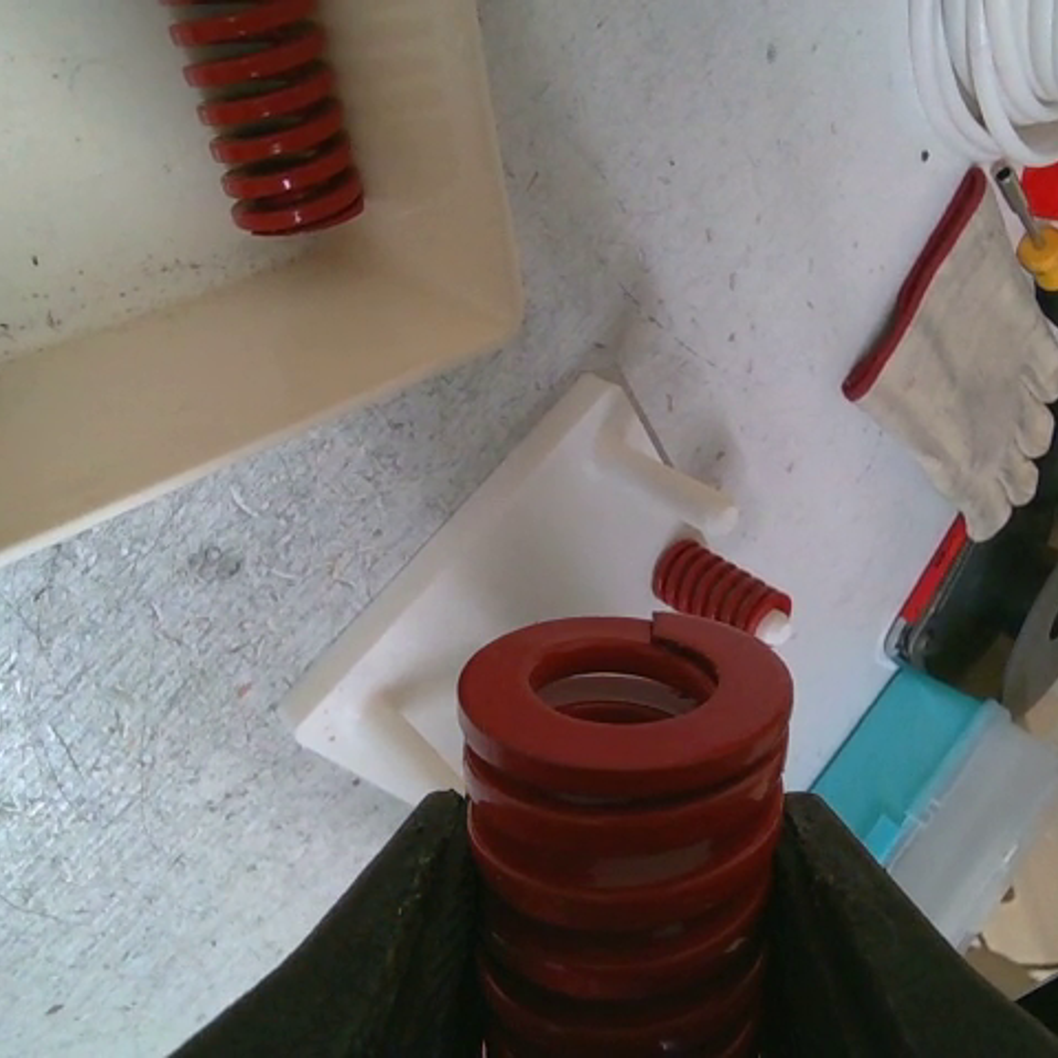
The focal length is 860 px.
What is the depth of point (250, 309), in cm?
20.1
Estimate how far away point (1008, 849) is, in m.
0.59
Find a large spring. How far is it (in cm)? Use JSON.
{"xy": [624, 816], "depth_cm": 7.2}
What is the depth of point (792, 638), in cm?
51.3
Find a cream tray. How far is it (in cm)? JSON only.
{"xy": [239, 378], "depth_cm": 17.8}
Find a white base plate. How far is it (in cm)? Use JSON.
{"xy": [492, 609], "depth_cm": 30.5}
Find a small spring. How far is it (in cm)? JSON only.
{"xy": [717, 591], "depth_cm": 34.1}
